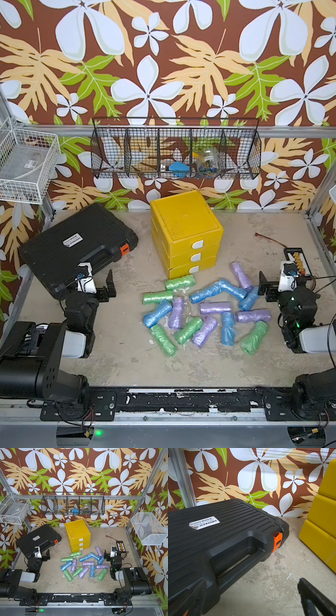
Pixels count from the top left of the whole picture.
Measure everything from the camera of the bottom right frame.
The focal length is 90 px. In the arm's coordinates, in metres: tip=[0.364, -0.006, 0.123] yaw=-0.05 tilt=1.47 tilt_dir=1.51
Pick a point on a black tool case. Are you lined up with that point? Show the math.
Black tool case: pixel (193, 549)
Where the gripper would land if it went straight down: (251, 600)
Gap right in the image ≈ -0.107 m
Gap up in the image ≈ 0.073 m
Image right, in the arm's axes = (cos(yaw), sin(yaw)) = (cos(-0.05), sin(-0.05)) = (0.999, -0.050)
Image up, in the arm's axes = (-sin(yaw), cos(yaw)) = (0.050, 0.999)
Move = gap right · image right + gap up · image up = -0.107 · (0.999, -0.050) + 0.073 · (0.050, 0.999) = (-0.103, 0.078) m
Target = tip + move = (0.364, -0.006) + (-0.103, 0.078) = (0.261, 0.072) m
Length of the move = √((-0.103)² + 0.078²) = 0.129 m
Lined up (within 0.02 m)? 0.129 ≥ 0.02, so no
